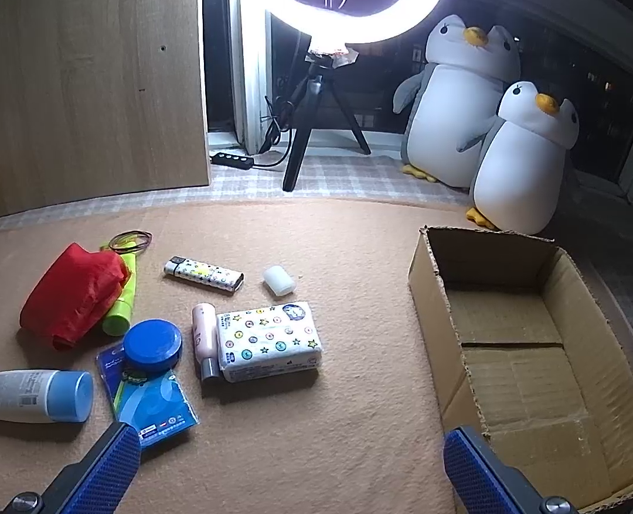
How far into the scene is the wood panel located at (66, 68), counting from the camera? Round it. Reply in plain English. Answer: The wood panel located at (66, 68) has a depth from the camera of 37 centimeters.
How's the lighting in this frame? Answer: A bright ring light at the top is blown out, while the window area behind it is dark.
What's the range from the camera to the tan blanket located at (289, 501)? Round it. Reply in plain English. Answer: Measured from the camera, the tan blanket located at (289, 501) is 19 centimeters away.
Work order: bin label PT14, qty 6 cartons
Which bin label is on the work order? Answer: The bin label is PT14.
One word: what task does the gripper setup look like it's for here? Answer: Packing
Please identify which of the surface at (575, 270) and the surface at (162, 203) is nearest the camera. Reply in plain English. Answer: Of the two, the surface at (575, 270) and the surface at (162, 203), the one nearest the camera is the surface at (575, 270).
Nearer to camera: the surface at (413, 54), or the surface at (570, 133)? Reply in plain English. Answer: Looking at the surface at (413, 54) and the surface at (570, 133), what sits nearer the lens is the surface at (570, 133).
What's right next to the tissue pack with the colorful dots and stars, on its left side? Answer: A small pink tube with a grey cap
